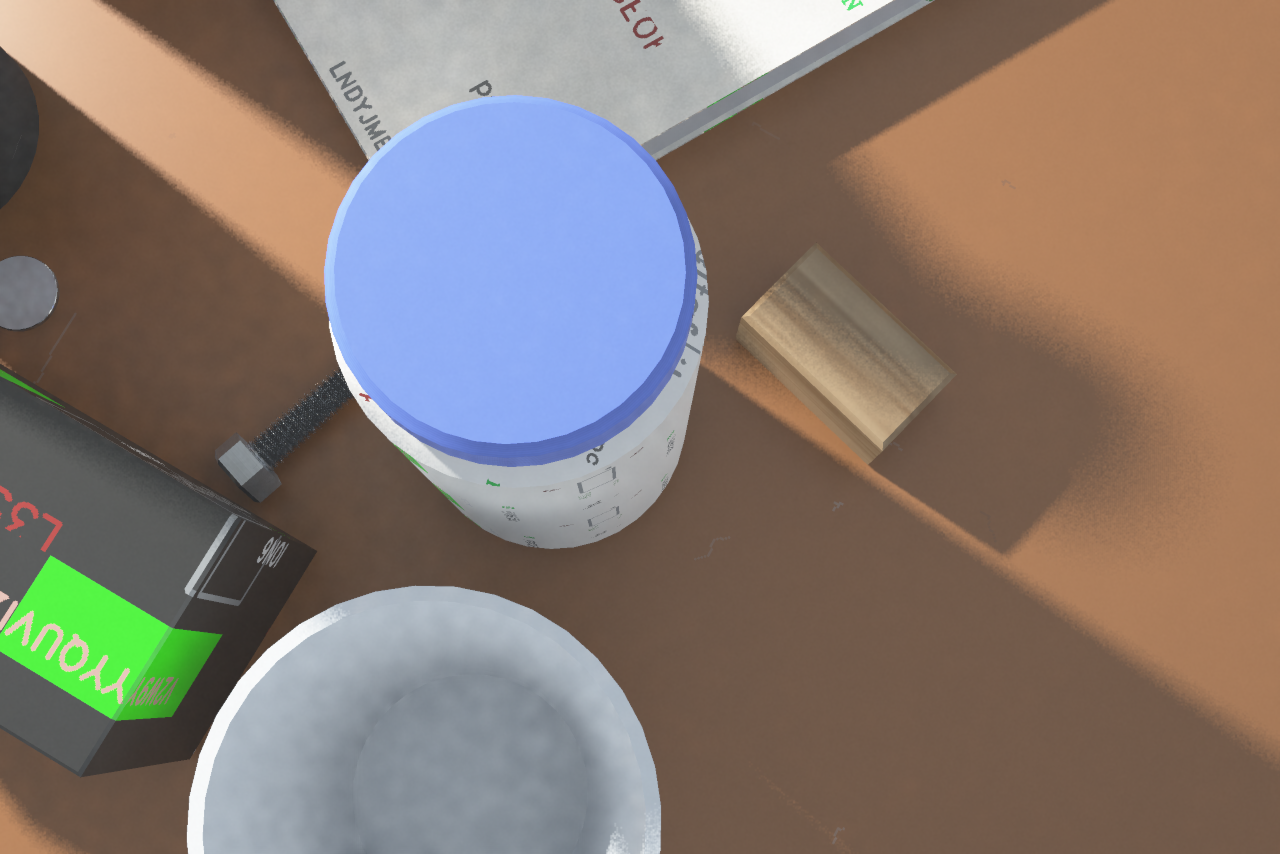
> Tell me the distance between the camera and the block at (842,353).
It's about 39.0 cm away.
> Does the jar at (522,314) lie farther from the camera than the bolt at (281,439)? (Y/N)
N.
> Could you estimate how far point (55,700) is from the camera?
Maybe 32.2 cm.
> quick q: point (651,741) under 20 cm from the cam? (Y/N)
N.
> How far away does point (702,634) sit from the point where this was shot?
40.6 cm.
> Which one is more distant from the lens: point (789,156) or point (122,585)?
It would be point (789,156).
